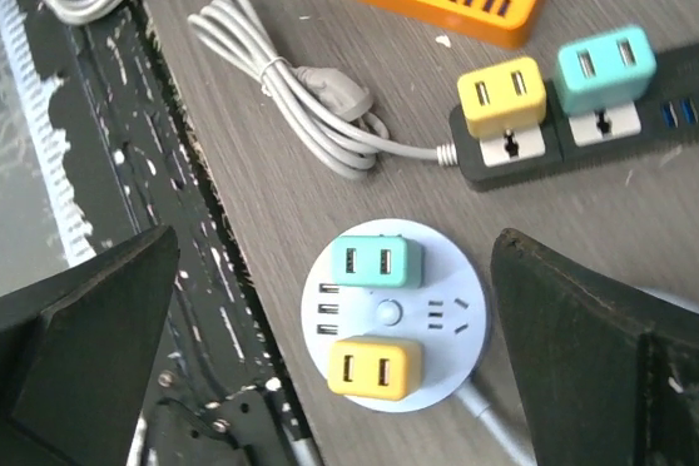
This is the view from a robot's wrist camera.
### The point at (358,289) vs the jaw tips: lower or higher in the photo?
lower

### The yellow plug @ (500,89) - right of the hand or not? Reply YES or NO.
YES

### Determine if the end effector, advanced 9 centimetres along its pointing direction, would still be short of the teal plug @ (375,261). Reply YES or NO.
NO

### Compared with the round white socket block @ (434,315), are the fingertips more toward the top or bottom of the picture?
top

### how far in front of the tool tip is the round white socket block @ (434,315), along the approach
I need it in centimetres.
around 5 centimetres

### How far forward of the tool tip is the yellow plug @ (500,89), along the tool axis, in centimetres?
around 12 centimetres

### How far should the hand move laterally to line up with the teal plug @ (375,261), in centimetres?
right: 2 centimetres

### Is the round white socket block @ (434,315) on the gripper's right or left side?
right

